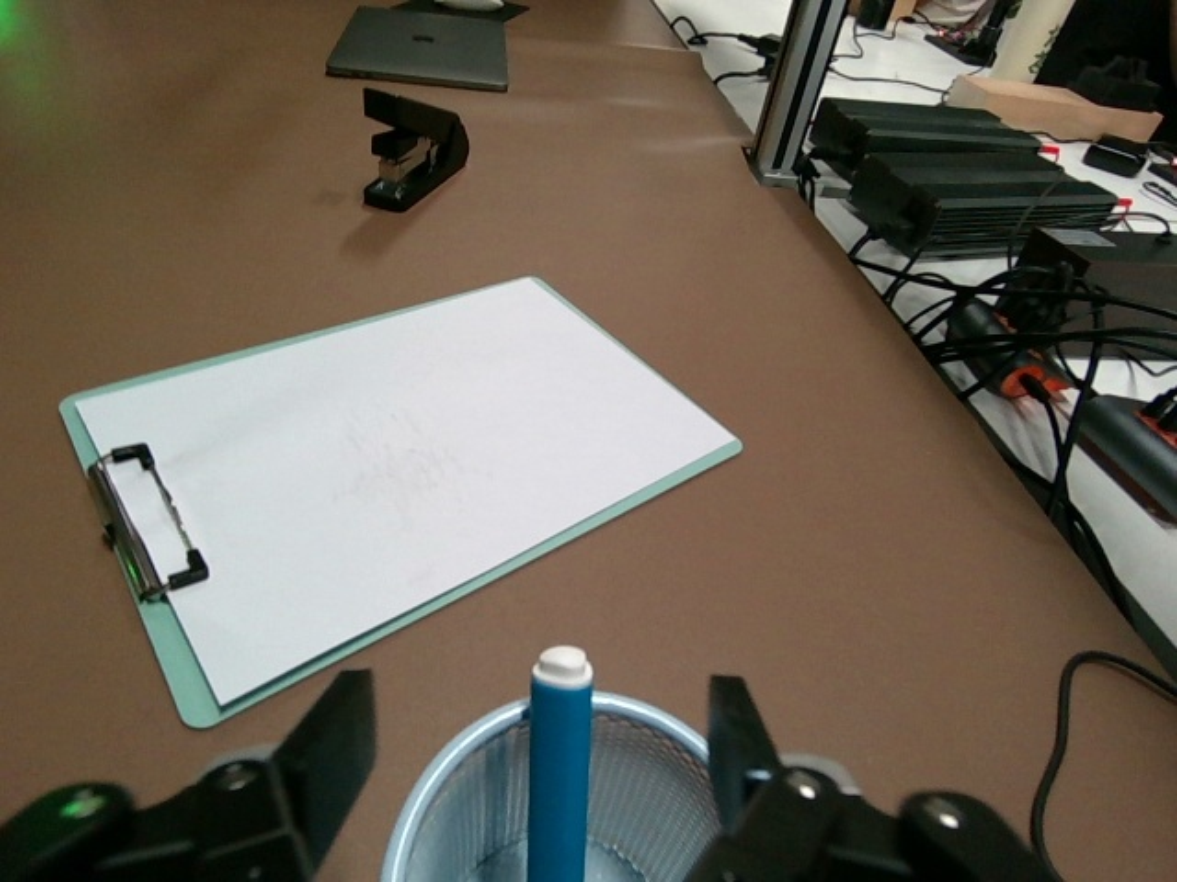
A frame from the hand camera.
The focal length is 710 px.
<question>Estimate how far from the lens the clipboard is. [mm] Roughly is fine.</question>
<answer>411</answer>
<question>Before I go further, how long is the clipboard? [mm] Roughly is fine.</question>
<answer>311</answer>
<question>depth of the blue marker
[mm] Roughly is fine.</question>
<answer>167</answer>
